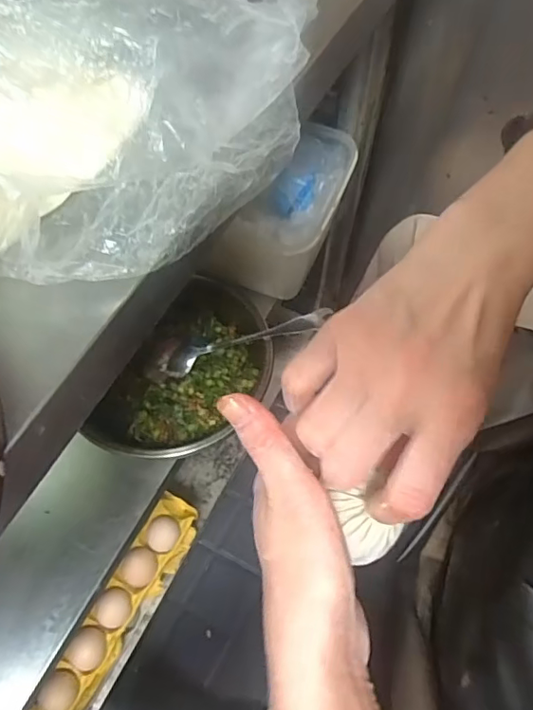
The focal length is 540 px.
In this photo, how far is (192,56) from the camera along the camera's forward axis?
225 mm

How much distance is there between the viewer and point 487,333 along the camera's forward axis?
0.758ft

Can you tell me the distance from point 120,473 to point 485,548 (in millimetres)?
341

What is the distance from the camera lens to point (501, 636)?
318mm

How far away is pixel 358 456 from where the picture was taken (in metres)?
0.215

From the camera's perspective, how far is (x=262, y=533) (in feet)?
0.755

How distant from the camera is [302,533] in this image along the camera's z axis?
0.722ft

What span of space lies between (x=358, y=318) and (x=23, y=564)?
399 millimetres

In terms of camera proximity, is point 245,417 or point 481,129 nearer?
point 245,417

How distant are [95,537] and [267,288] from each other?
317 mm

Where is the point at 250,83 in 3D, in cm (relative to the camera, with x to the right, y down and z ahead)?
(-0.7, -11.8, 23.5)

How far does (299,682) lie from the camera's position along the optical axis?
0.204 meters

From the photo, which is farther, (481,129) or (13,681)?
(481,129)

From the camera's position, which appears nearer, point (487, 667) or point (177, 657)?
point (487, 667)

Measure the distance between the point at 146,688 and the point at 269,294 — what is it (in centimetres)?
61.0

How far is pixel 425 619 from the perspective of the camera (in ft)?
1.293

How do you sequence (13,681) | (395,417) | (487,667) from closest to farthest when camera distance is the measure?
(395,417)
(487,667)
(13,681)

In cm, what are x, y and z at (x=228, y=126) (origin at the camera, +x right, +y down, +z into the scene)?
(-1.6, -9.8, 23.2)

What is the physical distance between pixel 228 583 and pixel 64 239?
0.756m

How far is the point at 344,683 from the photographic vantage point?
209 mm

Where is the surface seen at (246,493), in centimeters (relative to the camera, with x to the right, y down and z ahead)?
(-3.5, 24.1, 93.8)

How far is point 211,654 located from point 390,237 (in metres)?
0.671

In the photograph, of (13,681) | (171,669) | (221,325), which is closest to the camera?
(13,681)
